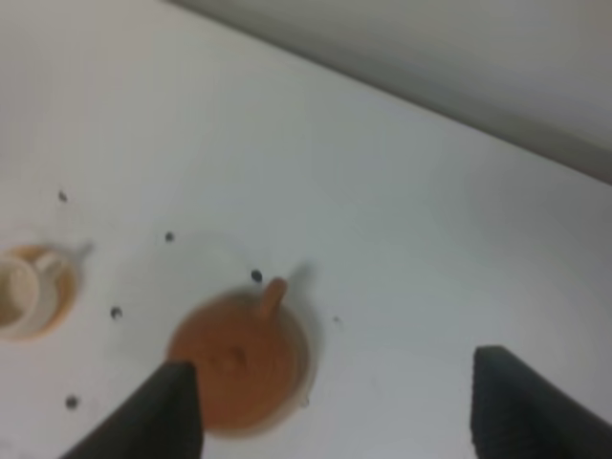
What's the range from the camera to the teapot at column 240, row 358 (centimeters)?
approximately 38.4cm
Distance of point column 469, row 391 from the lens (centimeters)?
approximately 45.0cm
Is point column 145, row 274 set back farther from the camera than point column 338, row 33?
no
